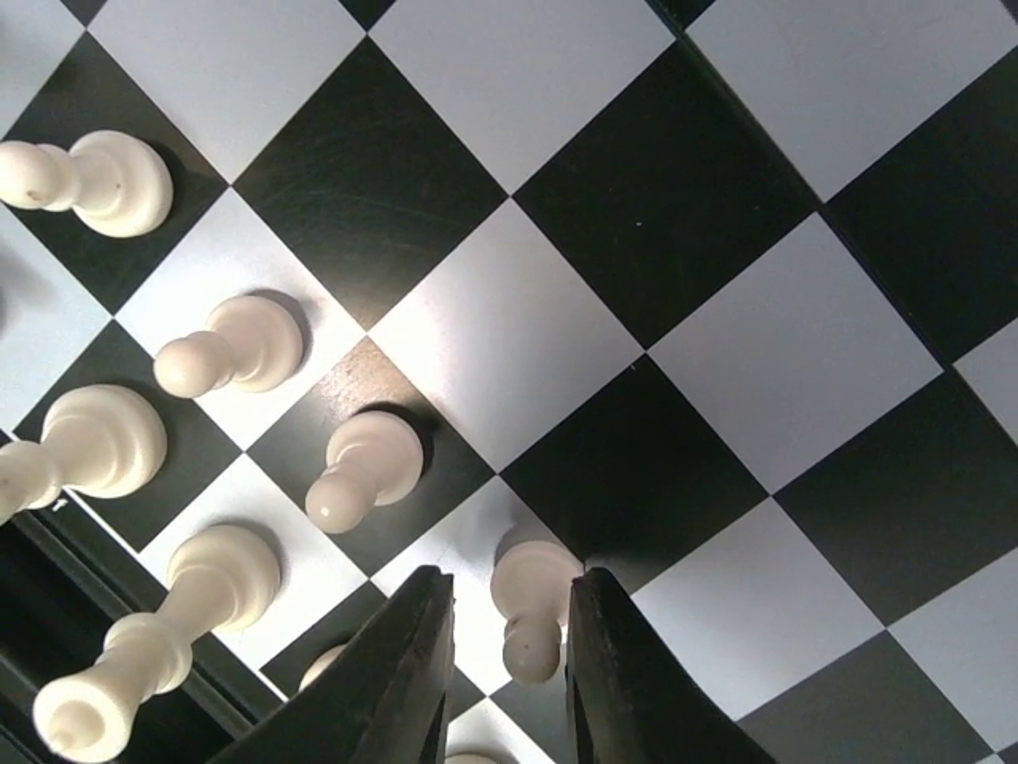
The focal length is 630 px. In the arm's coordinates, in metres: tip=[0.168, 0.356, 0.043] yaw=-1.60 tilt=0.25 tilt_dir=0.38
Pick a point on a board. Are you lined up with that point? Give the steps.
Board: pixel (509, 335)
Where the gripper would land: (516, 601)
Gap right in the picture ≈ -0.003 m
Gap up in the picture ≈ 0.039 m
Picture right, in the arm's axes = (cos(yaw), sin(yaw)) = (cos(-1.60), sin(-1.60)) = (-0.029, -1.000)
Picture up, in the arm's axes = (-sin(yaw), cos(yaw)) = (1.000, -0.029)
Move = gap right × picture right + gap up × picture up = -0.003 × (-0.029, -1.000) + 0.039 × (1.000, -0.029) = (0.039, 0.002) m
New position = tip + move = (0.168, 0.356) + (0.039, 0.002) = (0.207, 0.358) m
Distance to move = √(0.039² + 0.002²) = 0.039 m
Lined up (within 0.02 m)? 0.039 ≥ 0.02, so no
